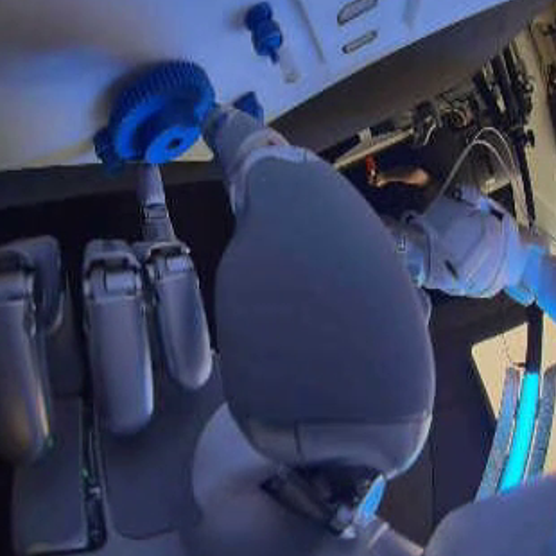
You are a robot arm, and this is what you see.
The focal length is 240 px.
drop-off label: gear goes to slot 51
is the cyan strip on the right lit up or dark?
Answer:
it's lit up and glowing brightly.
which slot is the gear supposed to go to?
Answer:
slot 51
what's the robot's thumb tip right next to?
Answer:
the thumb tip is right next to a blue gear.
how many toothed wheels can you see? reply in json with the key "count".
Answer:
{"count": 1}
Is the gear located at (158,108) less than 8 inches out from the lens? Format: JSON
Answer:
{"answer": true}
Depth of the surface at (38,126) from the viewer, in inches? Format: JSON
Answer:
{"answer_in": 3}
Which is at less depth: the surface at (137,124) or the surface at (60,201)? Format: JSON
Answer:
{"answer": "surface at (137,124)"}
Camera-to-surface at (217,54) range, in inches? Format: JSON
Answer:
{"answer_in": 4}
